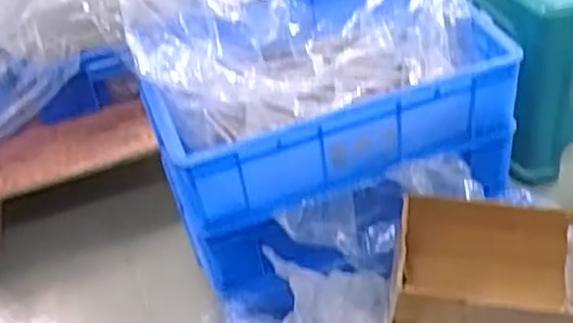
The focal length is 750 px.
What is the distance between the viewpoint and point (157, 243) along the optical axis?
45.32 inches

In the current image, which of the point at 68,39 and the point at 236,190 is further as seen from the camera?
the point at 68,39

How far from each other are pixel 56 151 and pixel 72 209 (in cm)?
10.0

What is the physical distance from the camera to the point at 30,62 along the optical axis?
1122mm

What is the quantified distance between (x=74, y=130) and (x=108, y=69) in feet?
0.369

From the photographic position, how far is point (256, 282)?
0.899 m

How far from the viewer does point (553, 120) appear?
1069mm

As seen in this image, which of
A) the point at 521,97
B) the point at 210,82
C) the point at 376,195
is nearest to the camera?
the point at 210,82

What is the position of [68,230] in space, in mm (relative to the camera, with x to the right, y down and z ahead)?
(-335, 107, 1193)

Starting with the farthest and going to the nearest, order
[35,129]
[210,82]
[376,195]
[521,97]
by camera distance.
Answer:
[35,129]
[521,97]
[376,195]
[210,82]

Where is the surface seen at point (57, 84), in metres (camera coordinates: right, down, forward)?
(-0.329, -0.112, 1.116)

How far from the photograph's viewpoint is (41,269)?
115.0 cm

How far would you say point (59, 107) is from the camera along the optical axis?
1177 millimetres

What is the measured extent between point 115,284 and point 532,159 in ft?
2.085

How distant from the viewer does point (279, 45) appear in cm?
90.0

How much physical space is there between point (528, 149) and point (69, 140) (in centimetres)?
69.4

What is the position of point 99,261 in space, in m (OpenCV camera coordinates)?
(-0.276, 0.148, 1.141)

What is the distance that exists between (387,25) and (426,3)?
0.177ft

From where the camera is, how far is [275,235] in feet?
2.782

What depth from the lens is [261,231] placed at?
85.1 centimetres

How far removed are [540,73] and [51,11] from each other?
2.294ft

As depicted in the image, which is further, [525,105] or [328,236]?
[525,105]

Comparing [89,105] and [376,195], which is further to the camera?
[89,105]
